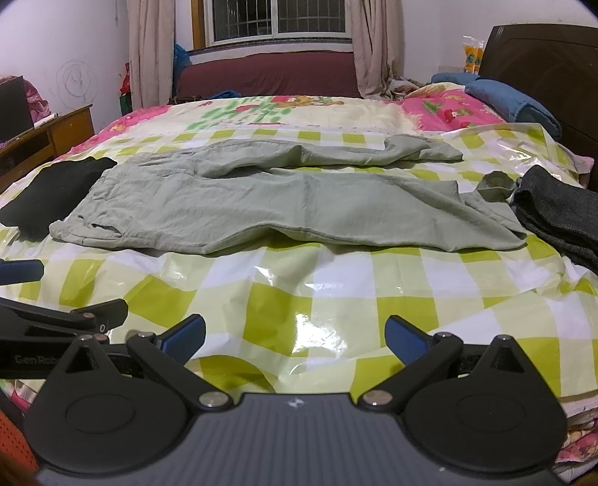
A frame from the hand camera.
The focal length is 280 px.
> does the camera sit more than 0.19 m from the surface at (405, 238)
Yes.
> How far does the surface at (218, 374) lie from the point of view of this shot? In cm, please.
The camera is 16.7 cm from the surface at (218, 374).
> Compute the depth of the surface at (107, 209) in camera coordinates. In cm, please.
34.0 cm.
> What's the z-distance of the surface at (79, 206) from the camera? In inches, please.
About 14.5 in from the camera.
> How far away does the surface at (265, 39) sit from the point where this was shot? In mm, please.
Around 1917 mm.
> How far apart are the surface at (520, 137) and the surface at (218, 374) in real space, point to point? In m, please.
Estimated: 0.845 m.
